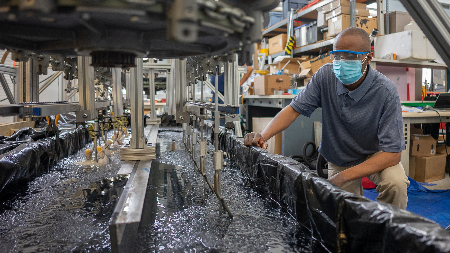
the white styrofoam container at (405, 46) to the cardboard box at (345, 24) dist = 0.52 m
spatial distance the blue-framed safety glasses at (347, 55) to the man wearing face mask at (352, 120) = 0.27 m
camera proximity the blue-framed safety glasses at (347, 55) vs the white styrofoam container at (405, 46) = The blue-framed safety glasses
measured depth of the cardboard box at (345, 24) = 2.80 m
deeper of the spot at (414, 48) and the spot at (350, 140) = The spot at (414, 48)
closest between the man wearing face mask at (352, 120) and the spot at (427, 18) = The spot at (427, 18)
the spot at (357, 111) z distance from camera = 1.32 m
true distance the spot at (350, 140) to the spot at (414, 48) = 1.67 m
